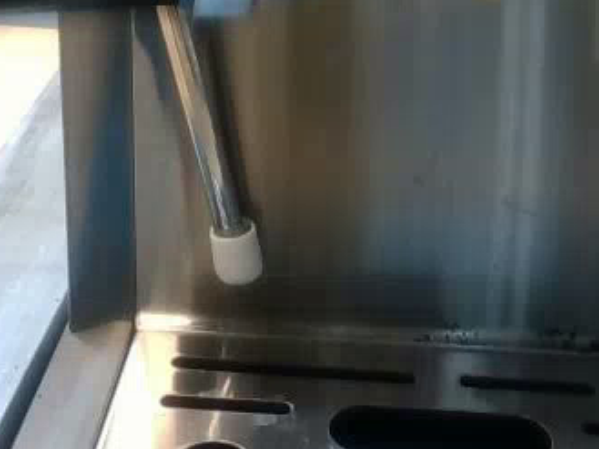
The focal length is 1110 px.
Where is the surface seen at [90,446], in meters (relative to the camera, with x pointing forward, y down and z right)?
(0.281, 0.056, -0.052)

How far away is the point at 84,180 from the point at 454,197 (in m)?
0.10

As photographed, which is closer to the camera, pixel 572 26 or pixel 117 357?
pixel 572 26

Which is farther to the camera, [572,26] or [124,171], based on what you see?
[124,171]

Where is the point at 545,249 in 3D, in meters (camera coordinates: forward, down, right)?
(0.304, 0.007, 0.068)

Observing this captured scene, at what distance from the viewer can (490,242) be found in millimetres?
304

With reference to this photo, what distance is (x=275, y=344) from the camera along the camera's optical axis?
0.32m

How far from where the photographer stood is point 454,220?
302 mm

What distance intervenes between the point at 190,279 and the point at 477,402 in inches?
3.46

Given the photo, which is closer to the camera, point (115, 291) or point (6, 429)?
point (6, 429)

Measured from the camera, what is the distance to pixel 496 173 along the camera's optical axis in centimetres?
29.4

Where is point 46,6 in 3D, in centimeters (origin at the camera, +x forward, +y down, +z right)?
(20.9, -4.0, -4.7)

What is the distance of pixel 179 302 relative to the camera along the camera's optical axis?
0.32 metres

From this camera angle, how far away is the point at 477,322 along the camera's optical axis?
1.040 feet

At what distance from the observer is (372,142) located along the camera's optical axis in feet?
0.96

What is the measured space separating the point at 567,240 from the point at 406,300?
0.157ft

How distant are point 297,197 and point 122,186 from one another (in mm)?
50

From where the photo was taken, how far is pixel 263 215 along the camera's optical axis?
1.001 feet

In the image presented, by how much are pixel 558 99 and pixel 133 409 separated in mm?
136

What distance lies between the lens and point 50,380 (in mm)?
305

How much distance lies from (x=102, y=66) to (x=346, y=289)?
0.09m
